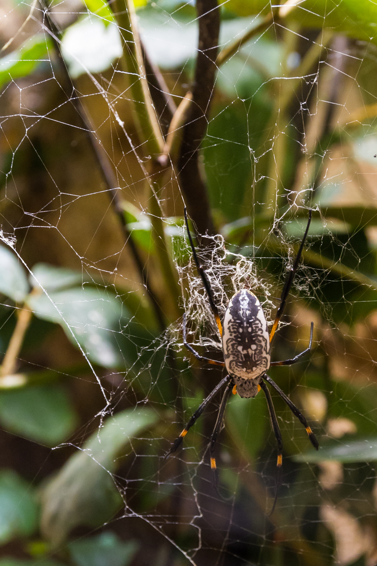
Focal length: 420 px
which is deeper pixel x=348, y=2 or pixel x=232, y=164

It would be pixel x=232, y=164.

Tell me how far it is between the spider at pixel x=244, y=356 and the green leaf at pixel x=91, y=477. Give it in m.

Roughly 0.065 metres in a straight line.

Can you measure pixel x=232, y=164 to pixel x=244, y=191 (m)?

Around 0.010 metres.

